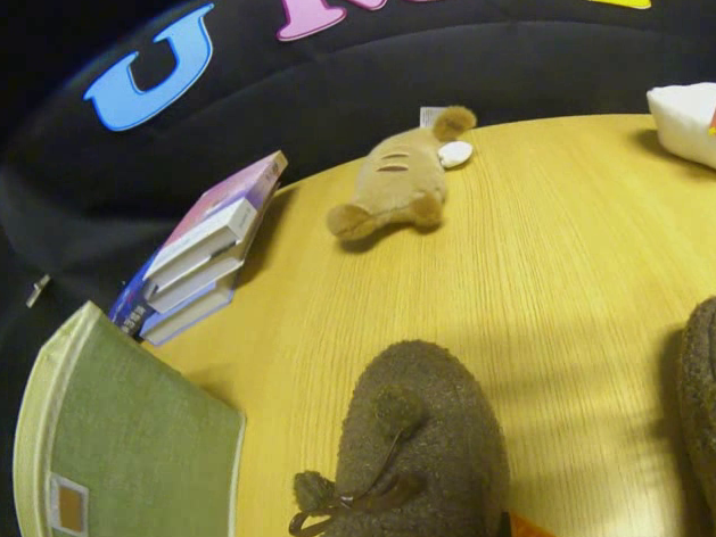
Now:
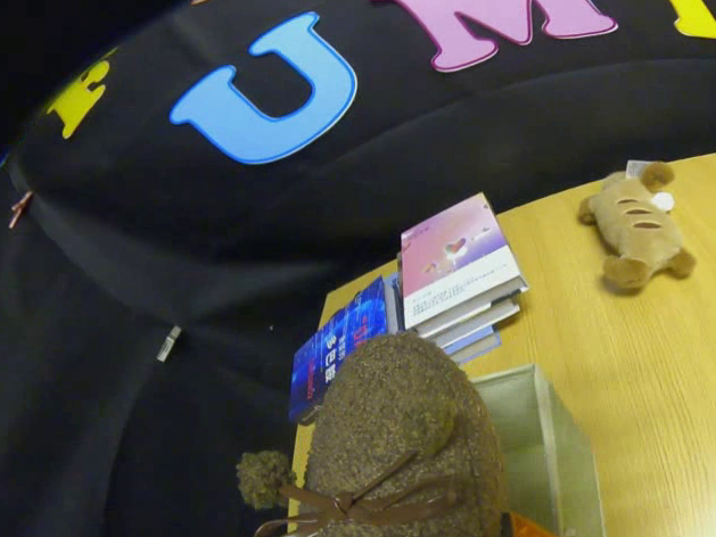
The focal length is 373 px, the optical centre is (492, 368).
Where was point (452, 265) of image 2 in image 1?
[202, 219]
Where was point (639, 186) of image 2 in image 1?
[428, 134]
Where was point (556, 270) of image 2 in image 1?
[313, 225]
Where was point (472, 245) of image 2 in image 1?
[227, 199]
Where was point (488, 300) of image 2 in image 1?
[208, 253]
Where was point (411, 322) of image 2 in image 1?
[147, 275]
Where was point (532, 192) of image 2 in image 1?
[354, 153]
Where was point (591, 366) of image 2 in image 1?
[281, 332]
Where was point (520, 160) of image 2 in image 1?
[344, 119]
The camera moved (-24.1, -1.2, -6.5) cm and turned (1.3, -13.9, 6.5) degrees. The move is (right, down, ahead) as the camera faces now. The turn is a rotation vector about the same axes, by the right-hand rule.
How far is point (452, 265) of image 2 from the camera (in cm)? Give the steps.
In image 1: (202, 219)
Lens distortion: too large to triangulate
Depth: about 46.7 cm
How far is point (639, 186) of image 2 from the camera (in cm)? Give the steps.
In image 1: (428, 134)
Lens distortion: too large to triangulate
Depth: about 46.0 cm
